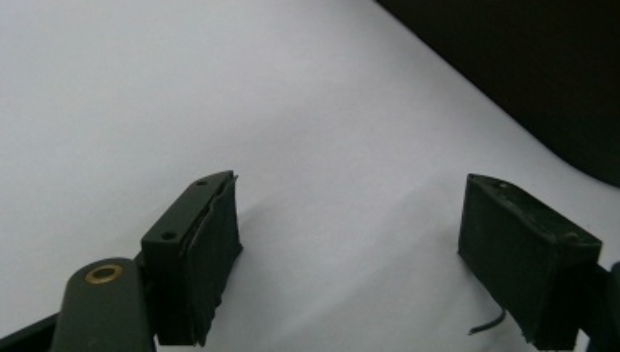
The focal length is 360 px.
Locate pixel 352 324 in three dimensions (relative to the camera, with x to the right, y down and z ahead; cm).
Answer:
(1.0, 3.6, 8.7)

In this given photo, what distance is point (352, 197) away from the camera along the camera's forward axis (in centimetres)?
11.6

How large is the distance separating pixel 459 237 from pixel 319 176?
47mm

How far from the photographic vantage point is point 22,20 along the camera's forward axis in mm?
159

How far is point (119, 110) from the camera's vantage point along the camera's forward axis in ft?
0.41

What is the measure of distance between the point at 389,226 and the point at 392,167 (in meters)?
0.02

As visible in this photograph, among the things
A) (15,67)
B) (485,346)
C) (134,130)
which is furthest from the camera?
(15,67)

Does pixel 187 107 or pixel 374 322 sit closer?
pixel 374 322

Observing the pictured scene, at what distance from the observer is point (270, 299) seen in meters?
0.09

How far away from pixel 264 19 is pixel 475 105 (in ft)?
0.31

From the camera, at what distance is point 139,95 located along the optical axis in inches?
5.35

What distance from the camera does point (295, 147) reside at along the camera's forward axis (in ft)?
0.41

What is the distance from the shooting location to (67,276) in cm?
9.5

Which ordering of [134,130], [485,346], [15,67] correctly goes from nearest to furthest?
[485,346] → [134,130] → [15,67]

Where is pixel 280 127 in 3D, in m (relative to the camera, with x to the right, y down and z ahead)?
(-0.010, -0.017, 0.130)

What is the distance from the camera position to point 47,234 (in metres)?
0.10

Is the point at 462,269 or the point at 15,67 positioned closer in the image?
the point at 462,269

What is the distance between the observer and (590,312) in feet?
0.19

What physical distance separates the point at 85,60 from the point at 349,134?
0.11 metres

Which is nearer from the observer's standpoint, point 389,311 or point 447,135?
point 389,311

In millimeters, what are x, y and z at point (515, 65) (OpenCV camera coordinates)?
(69, -37, 118)

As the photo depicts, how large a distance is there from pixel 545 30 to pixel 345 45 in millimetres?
72

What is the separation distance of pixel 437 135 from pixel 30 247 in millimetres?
128
